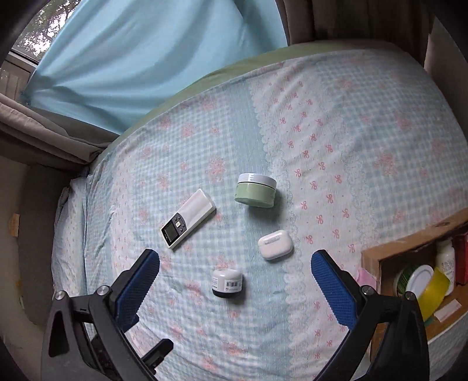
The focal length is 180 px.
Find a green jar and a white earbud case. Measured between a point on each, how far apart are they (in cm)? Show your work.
Green jar: at (256, 190), depth ≈ 28.1 cm
White earbud case: at (275, 244), depth ≈ 29.6 cm
Gap in the image plane ≈ 9.7 cm
Depth gap = 29.6 - 28.1 = 1.5 cm
Total distance = √(gap in the image plane² + depth gap²) = √(9.7² + 1.5²) = 9.8 cm
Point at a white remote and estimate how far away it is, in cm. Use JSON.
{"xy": [188, 222], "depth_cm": 37.9}
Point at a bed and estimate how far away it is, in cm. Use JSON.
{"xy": [365, 123], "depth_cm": 26.2}
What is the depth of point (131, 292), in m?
0.074
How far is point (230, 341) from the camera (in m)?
0.298
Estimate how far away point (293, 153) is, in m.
0.324
